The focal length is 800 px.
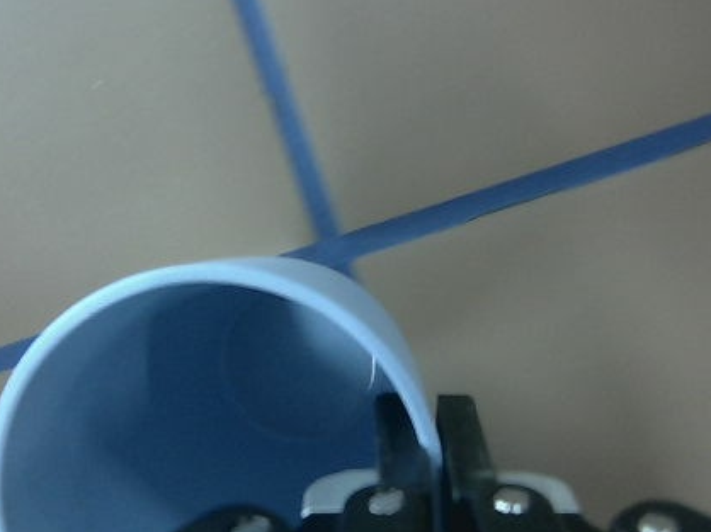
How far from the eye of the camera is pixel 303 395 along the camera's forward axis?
0.241m

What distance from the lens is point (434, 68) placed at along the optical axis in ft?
0.925

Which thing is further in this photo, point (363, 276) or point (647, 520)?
point (363, 276)

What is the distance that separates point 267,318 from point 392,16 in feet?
0.397

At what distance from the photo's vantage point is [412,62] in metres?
0.283

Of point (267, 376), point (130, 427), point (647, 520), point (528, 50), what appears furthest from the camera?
point (528, 50)

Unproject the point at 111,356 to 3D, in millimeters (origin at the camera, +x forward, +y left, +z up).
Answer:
(178, 54, -20)

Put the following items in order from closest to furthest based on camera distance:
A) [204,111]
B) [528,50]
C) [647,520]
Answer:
[647,520], [528,50], [204,111]

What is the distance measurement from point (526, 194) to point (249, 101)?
107 millimetres

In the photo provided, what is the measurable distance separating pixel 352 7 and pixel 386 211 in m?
0.075

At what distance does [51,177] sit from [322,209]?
107mm

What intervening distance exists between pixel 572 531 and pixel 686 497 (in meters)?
0.191

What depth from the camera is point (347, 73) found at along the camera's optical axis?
28.7 centimetres

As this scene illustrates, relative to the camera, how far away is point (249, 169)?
295 mm

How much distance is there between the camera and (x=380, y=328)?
16.7cm

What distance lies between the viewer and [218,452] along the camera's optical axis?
0.713 feet

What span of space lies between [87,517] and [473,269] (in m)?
0.161

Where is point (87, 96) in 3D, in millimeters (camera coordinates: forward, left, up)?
(303, 102, 65)

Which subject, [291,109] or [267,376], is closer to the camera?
[267,376]

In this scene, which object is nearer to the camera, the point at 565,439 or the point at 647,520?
the point at 647,520

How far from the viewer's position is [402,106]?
0.933 feet

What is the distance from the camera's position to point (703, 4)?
10.45 inches

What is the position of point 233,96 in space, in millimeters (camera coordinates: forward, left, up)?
(294, 45, 63)
